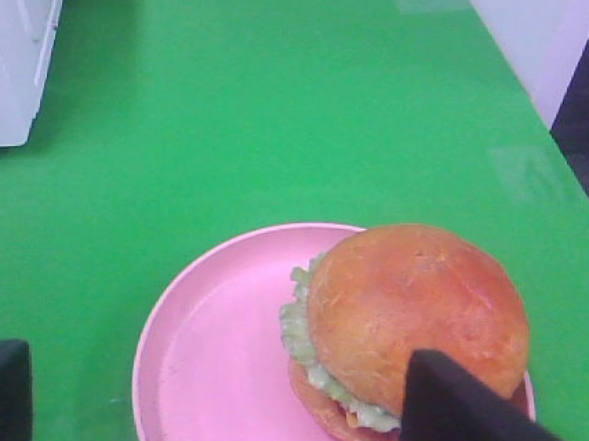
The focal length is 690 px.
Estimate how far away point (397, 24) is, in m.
0.635
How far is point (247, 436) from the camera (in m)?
0.373
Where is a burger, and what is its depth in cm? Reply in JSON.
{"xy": [411, 328], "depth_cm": 30.9}
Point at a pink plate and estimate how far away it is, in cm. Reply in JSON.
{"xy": [224, 418], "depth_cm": 37.9}
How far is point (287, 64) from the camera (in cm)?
60.0
